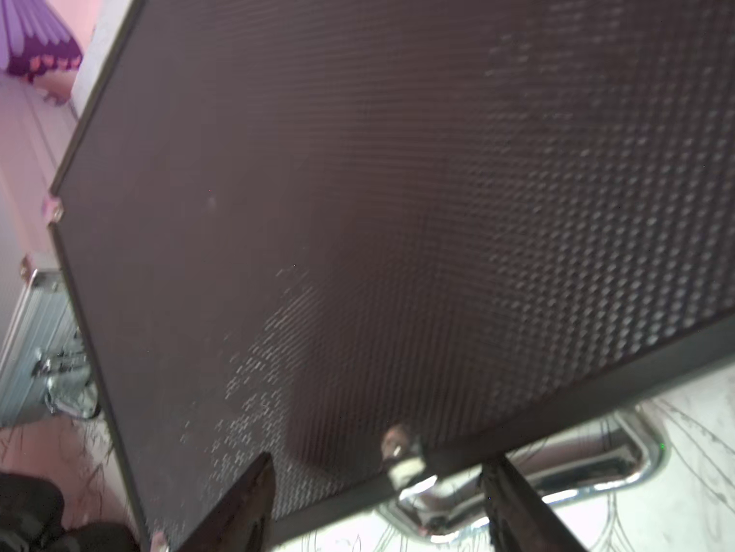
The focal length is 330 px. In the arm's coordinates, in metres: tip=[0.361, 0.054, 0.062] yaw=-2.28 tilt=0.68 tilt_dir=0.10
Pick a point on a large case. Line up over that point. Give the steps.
Large case: pixel (0, 286)
Spot straight below the gripper: (380, 472)
Offset right in the image ≈ -0.299 m
Offset up in the image ≈ 0.046 m
Image right, in the arm's axes = (cos(yaw), sin(yaw)) = (cos(-2.28), sin(-2.28)) = (-0.651, -0.759)
Image up, in the arm's axes = (-sin(yaw), cos(yaw)) = (0.759, -0.651)
Move = offset right × image right + offset up × image up = -0.299 × (-0.651, -0.759) + 0.046 × (0.759, -0.651) = (0.230, 0.197) m
Goal = tip + move = (0.361, 0.054) + (0.230, 0.197) = (0.591, 0.251) m
Distance to move = √(0.230² + 0.197²) = 0.303 m
Lined up to begin with (within 0.02 m)? 0.303 ≥ 0.02, so no
